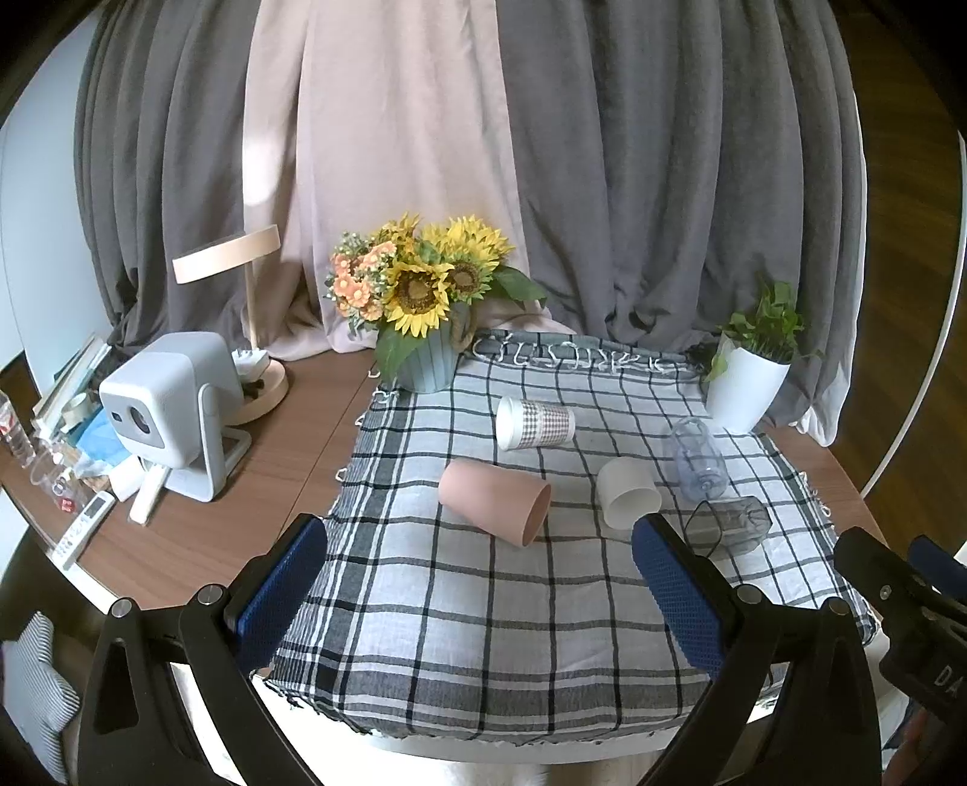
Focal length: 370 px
From the camera's angle, does the bottle at (703, 476) head right if it's pushed away from the pale blue ribbed vase?
yes

If the pale blue ribbed vase were moved halfway toward the bottle at (703, 476), would it then be left of the bottle at (703, 476) in the camera's view?
yes

Using a camera frame where z increases straight out from the lens, is the z value of the pink cup larger than that of the pale blue ribbed vase?
no

